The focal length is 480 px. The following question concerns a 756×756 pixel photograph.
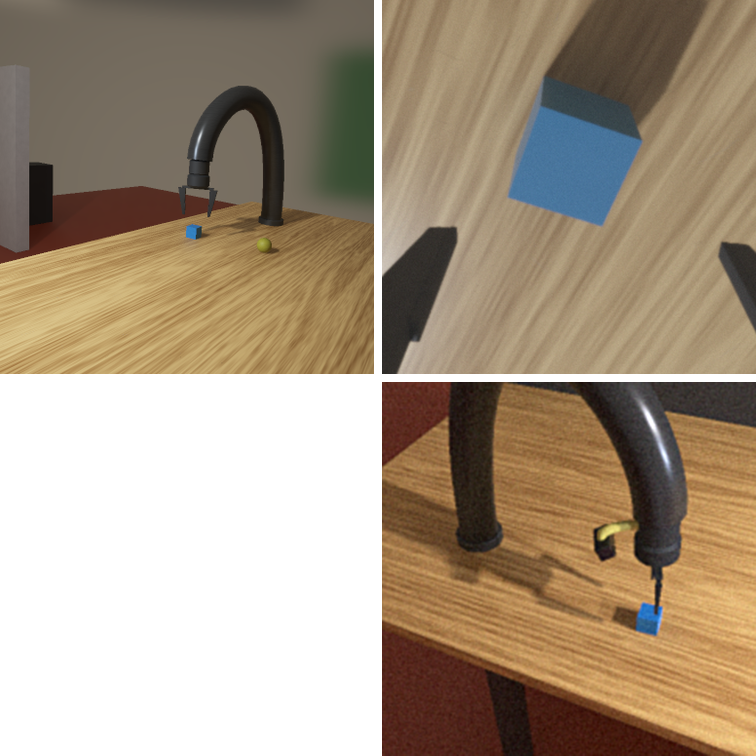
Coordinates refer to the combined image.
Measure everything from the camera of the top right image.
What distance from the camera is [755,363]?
0.244m

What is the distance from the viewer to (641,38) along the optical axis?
16.5 centimetres

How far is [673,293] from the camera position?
22.1cm

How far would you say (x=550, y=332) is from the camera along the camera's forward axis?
0.759 feet

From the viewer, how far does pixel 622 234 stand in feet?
0.672

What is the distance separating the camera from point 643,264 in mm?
213

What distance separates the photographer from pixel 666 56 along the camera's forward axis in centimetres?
16.8

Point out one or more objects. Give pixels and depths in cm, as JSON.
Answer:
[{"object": "block", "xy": [574, 152], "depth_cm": 14.9}]

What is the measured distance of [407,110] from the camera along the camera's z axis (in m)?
0.176
